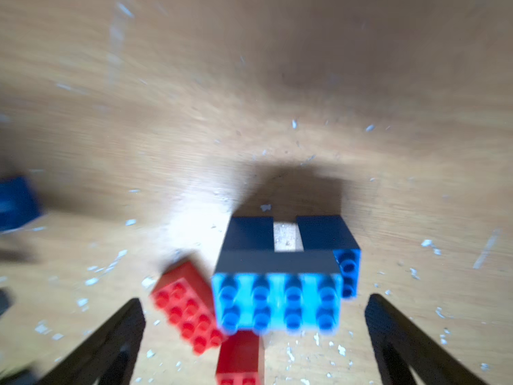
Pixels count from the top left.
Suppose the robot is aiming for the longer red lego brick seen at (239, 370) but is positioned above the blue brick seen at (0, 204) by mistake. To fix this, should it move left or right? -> right
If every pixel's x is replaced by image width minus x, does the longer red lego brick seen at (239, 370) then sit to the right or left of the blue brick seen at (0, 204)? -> left
